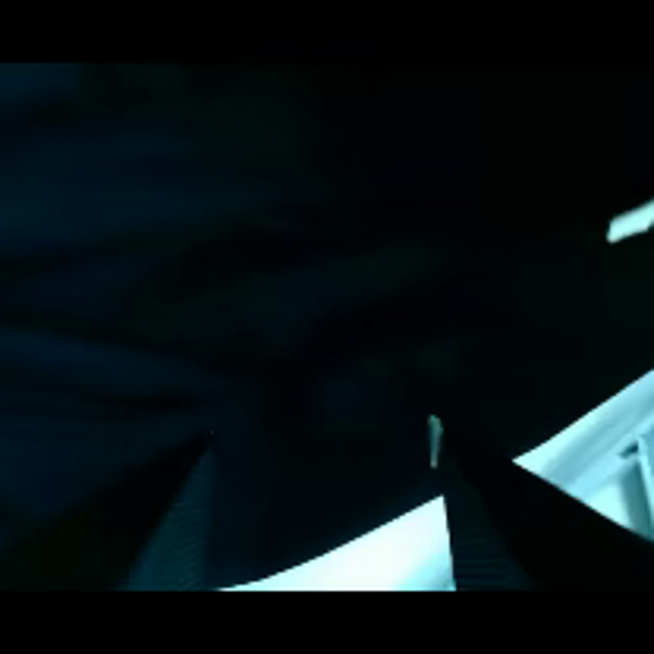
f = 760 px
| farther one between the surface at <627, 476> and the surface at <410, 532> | surface at <627, 476> |
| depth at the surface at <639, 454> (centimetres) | 49 |
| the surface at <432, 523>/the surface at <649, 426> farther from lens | surface at <649, 426> |
